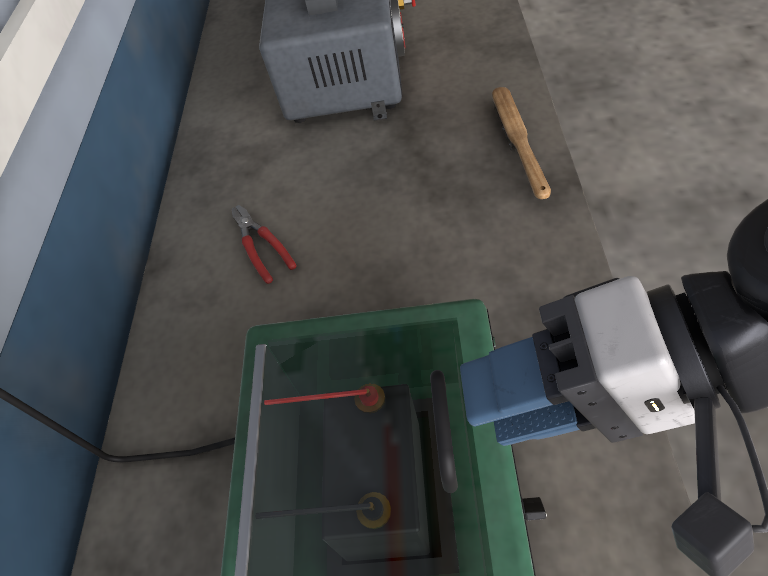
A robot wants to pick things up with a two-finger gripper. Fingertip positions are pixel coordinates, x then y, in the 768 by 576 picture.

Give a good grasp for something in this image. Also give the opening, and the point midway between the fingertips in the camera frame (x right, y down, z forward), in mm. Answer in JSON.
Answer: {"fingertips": [[504, 153], [533, 147]], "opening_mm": 48, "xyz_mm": [219, -223, 937]}

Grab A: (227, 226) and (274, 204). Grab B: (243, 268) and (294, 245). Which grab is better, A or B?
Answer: B

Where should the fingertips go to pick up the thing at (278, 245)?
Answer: [[239, 253], [277, 231]]

